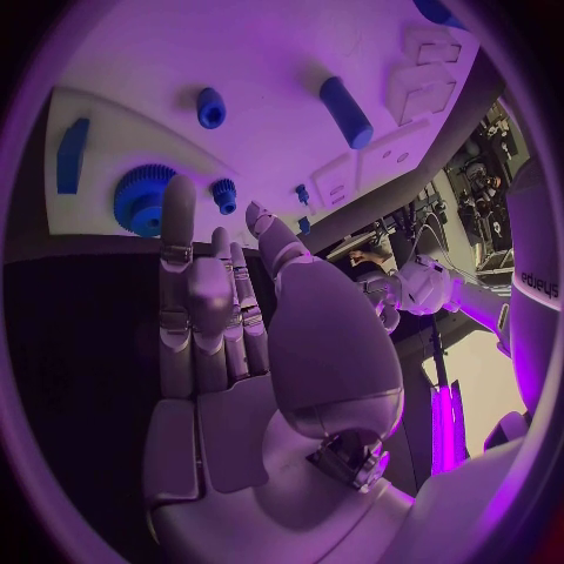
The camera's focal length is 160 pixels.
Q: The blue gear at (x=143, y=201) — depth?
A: Close to 8.2 centimetres.
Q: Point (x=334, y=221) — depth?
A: Close to 38.5 centimetres.
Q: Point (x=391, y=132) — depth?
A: Close to 12.5 centimetres.
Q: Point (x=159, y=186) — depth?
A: Close to 8.5 centimetres.
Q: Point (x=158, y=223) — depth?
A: Close to 10.4 centimetres.
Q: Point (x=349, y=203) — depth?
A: Close to 31.4 centimetres.
